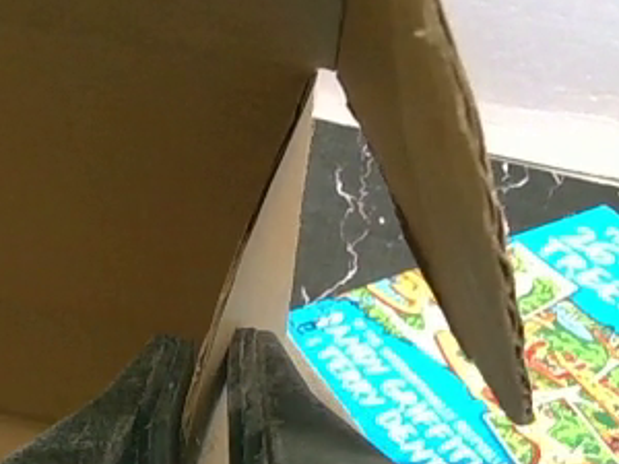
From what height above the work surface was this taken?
~28.3 cm.

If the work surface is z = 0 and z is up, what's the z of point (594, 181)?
~0.0 cm.

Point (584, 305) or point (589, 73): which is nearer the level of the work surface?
Point (584, 305).

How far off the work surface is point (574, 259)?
~2.3 cm.

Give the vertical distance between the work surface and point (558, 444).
~2.8 cm.

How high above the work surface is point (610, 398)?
~2.7 cm.

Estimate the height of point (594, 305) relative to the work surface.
~2.4 cm.

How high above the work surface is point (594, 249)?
~2.3 cm.

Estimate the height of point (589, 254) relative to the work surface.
~2.2 cm.

